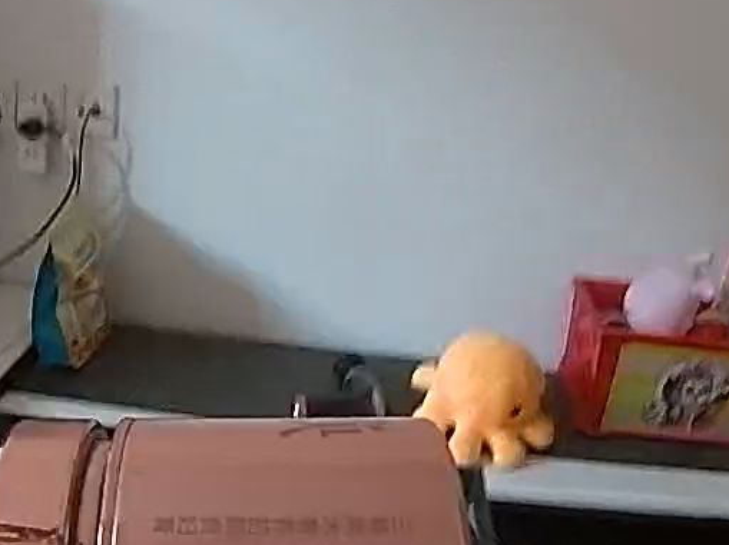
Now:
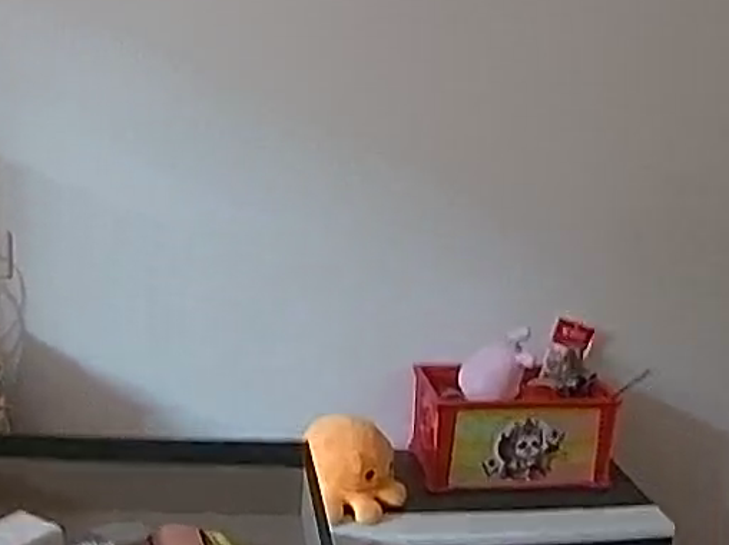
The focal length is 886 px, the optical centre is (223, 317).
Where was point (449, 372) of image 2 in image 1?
[614, 290]
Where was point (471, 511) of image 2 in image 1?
[627, 463]
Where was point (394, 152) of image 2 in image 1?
[572, 27]
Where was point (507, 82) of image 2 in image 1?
out of view
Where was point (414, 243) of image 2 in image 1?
[587, 136]
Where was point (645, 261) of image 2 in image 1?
out of view
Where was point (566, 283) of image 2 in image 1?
out of view
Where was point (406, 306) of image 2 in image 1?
[571, 208]
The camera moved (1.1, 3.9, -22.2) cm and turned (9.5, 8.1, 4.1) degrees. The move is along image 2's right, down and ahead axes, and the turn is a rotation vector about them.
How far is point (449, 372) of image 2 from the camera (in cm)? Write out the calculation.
Same point in image 1: (614, 290)
Lens distortion: too large to triangulate
Depth ≈ 154.8 cm
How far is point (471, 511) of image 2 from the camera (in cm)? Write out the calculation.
Same point in image 1: (627, 463)
Lens distortion: too large to triangulate
Depth ≈ 133.1 cm
